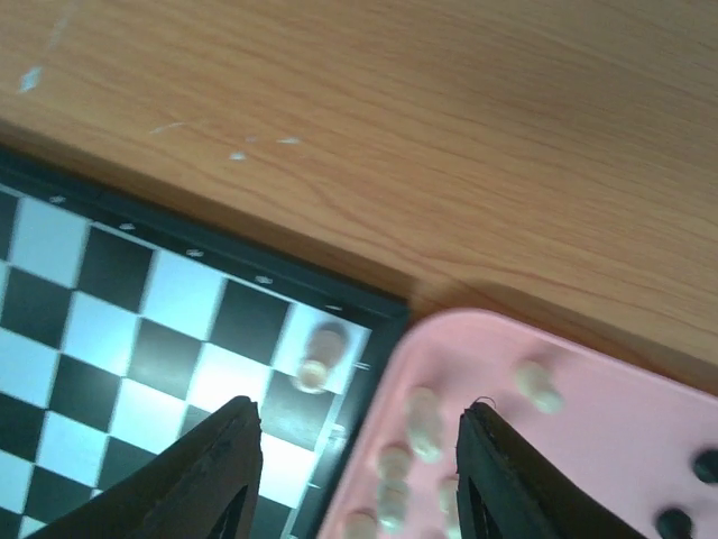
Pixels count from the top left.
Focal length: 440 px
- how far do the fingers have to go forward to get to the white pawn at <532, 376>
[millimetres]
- Along the gripper's pointing direction, the white pawn at <532, 376> lies ahead of the fingertips by 79 millimetres.
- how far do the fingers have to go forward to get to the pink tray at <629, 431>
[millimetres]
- Along the gripper's pointing direction, the pink tray at <629, 431> lies ahead of the fingertips by 76 millimetres.
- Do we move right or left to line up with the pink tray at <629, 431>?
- Aligning the TCP with the pink tray at <629, 431> requires a shift to the right.
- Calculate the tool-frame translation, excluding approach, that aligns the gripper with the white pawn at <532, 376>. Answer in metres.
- To center the white pawn at <532, 376> on the tool axis, the gripper moves 0.072 metres right and 0.051 metres down.
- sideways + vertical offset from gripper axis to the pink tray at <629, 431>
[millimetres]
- To line the gripper up with the pink tray at <629, 431> in its own frame, it should move 120 millimetres right and 80 millimetres down.
